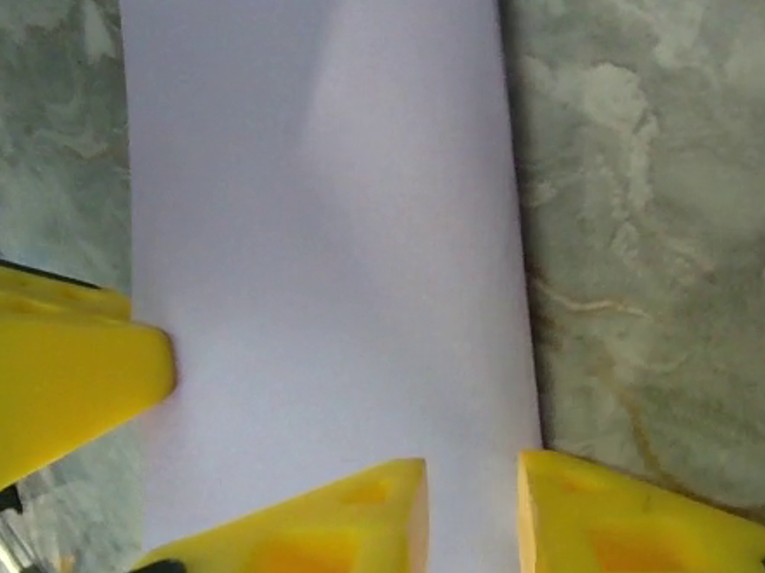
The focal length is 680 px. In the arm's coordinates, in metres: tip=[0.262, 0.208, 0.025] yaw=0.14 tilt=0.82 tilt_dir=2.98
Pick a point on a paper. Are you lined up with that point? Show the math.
Paper: at (327, 239)
Where the gripper would land if lowered straight down: (496, 473)
Gap right in the picture ≈ -0.033 m
Gap up in the picture ≈ 0.030 m
Picture right, in the arm's axes = (cos(yaw), sin(yaw)) = (cos(0.14), sin(0.14)) = (0.990, 0.140)
Picture up, in the arm's axes = (-sin(yaw), cos(yaw)) = (-0.140, 0.990)
Move = gap right × picture right + gap up × picture up = -0.033 × (0.990, 0.140) + 0.030 × (-0.140, 0.990) = (-0.037, 0.025) m
New position = tip + move = (0.262, 0.208) + (-0.037, 0.025) = (0.225, 0.233) m
Length of the move = √((-0.037)² + 0.025²) = 0.045 m
Lined up (within 0.02 m)? 0.045 ≥ 0.02, so no
